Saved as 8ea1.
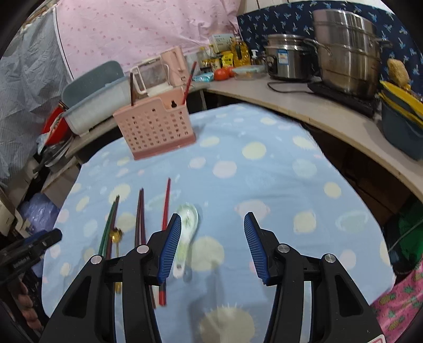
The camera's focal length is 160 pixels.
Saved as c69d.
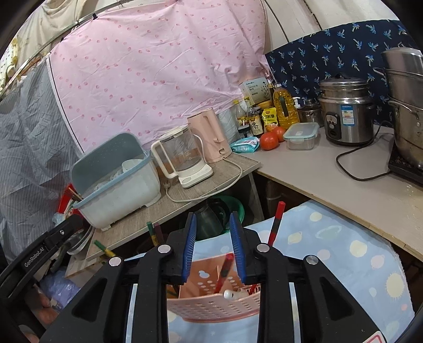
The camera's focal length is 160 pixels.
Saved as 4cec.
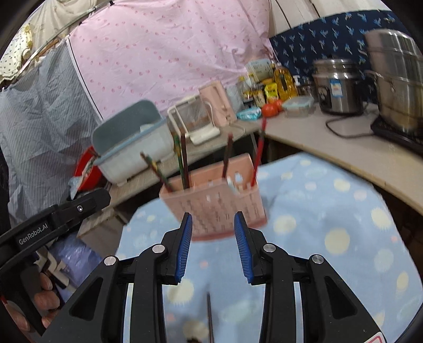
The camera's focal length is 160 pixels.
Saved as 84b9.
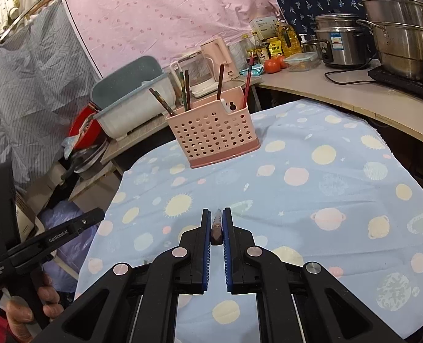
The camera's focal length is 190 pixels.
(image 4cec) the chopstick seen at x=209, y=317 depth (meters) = 0.202
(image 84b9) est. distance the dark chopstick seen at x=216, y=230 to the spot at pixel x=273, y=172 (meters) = 0.274
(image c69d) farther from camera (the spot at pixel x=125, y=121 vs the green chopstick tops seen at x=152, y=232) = spot at pixel x=125, y=121
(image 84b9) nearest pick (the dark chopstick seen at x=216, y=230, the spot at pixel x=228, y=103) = dark chopstick seen at x=216, y=230
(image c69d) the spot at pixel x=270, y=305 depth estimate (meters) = 0.043
